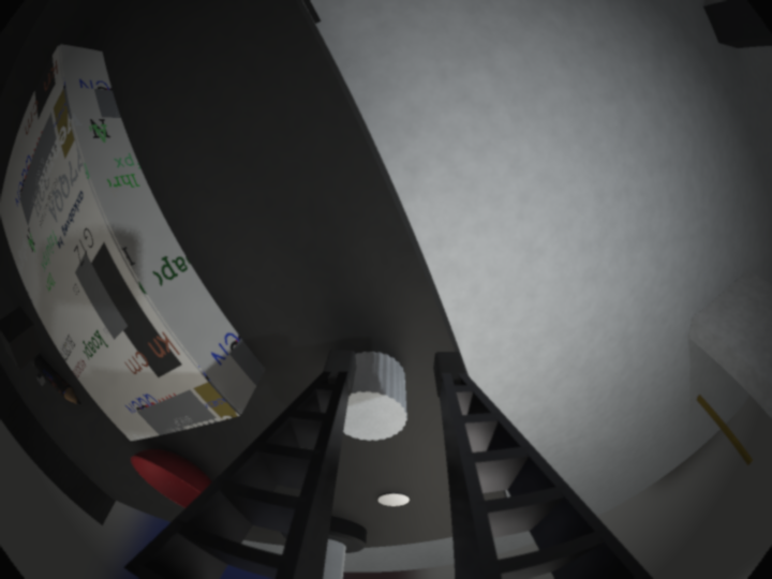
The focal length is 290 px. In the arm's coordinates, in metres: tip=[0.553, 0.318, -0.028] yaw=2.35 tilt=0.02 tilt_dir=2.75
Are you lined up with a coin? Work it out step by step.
Coin: pixel (394, 499)
Spot straight below the gripper: (394, 327)
Gap right in the picture ≈ 0.003 m
Gap up in the picture ≈ -0.162 m
Picture right, in the arm's axes = (cos(yaw), sin(yaw)) = (cos(2.35), sin(2.35)) = (-0.703, 0.711)
Picture up, in the arm's axes = (-sin(yaw), cos(yaw)) = (-0.711, -0.703)
Move = gap right · picture right + gap up · picture up = 0.003 · (-0.703, 0.711) + (-0.162) · (-0.711, -0.703) = (0.113, 0.116) m
Goal = tip + move = (0.553, 0.318) + (0.113, 0.116) = (0.666, 0.434) m
Distance to move = √(0.113² + 0.116²) = 0.162 m
Lined up (within 0.02 m)? 0.162 ≥ 0.02, so no
